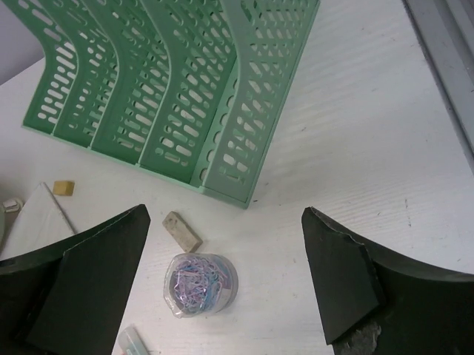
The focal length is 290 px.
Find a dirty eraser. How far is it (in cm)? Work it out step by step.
Position in the image: (175, 225)
Endpoints: (174, 238), (188, 226)
Apparent size = √((188 - 174)² + (238 - 226)²) = 18 px
Real size ≈ 2.2 cm
Distance = focal length · real size / apparent size = 290 · 2.2 / 18 = 35.4 cm
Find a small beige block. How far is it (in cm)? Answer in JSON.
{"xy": [63, 188], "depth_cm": 44.3}
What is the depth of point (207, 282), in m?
0.267
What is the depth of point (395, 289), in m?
0.066
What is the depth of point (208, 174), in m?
0.239
